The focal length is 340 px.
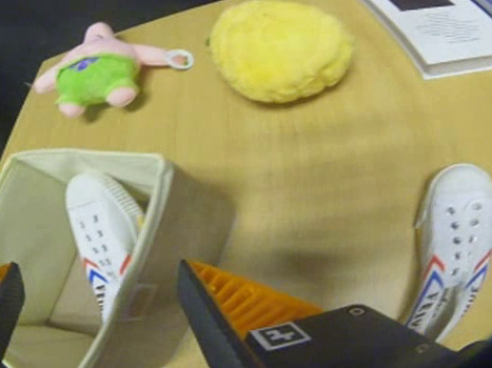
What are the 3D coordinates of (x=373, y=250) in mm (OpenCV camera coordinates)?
(132, 74, 320)

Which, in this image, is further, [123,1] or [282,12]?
[123,1]

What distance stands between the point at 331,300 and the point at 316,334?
0.241 metres

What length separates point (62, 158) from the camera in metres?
0.263

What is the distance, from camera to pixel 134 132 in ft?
1.555

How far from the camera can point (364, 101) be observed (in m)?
0.386

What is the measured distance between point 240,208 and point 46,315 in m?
0.289

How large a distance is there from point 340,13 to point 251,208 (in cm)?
35.3

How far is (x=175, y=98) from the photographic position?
47.9 centimetres

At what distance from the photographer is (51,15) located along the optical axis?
643mm

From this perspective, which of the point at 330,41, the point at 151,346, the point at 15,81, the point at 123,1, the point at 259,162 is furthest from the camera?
the point at 15,81

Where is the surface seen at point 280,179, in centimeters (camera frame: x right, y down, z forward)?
(3.9, -0.5, 37.9)

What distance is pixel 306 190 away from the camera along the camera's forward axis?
0.365 meters

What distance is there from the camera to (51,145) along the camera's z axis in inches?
20.41

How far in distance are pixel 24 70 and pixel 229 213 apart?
0.895 m

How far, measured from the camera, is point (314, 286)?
1.064 ft

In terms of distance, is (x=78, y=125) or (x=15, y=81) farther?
(x=15, y=81)
